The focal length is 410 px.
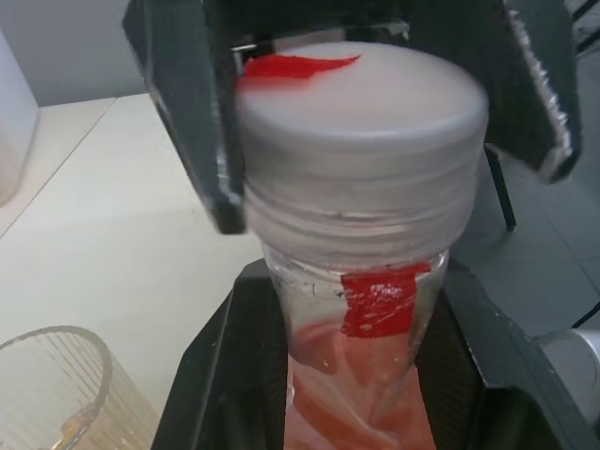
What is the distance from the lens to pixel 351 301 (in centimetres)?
5.9

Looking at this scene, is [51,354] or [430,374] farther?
[51,354]

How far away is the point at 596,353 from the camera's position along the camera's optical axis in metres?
0.315

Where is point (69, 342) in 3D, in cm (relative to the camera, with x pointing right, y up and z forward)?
(-9.6, -4.9, 16.9)

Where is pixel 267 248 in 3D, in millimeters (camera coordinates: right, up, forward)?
(-5, -4, 62)

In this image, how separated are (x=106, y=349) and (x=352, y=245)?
14.4 cm

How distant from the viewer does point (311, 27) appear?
8.9 cm

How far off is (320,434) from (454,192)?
5.9 centimetres

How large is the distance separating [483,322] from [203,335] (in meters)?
0.043

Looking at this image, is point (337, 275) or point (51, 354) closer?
point (337, 275)

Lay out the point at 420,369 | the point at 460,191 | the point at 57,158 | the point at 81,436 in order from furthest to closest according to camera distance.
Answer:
the point at 57,158 > the point at 81,436 > the point at 420,369 > the point at 460,191

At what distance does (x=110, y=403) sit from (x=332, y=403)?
10.7cm

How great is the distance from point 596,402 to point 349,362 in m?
0.342

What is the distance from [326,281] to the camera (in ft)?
0.189

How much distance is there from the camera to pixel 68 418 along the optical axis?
18.1 centimetres

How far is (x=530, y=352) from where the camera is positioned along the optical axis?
58mm

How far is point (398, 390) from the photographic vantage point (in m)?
0.073

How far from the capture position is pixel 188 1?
0.060 meters

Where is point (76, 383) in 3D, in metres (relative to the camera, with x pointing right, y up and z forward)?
(-0.097, -0.069, 0.177)

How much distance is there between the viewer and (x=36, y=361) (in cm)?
17.1

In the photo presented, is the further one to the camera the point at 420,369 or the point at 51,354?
the point at 51,354

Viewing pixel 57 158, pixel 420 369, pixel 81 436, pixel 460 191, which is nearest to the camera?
pixel 460 191
